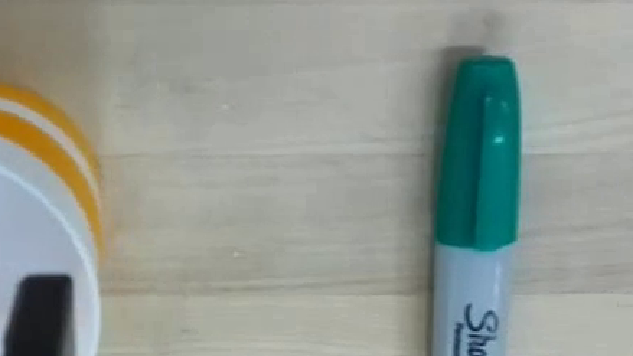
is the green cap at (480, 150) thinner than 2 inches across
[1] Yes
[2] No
1
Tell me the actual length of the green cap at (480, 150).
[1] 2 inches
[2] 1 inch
1
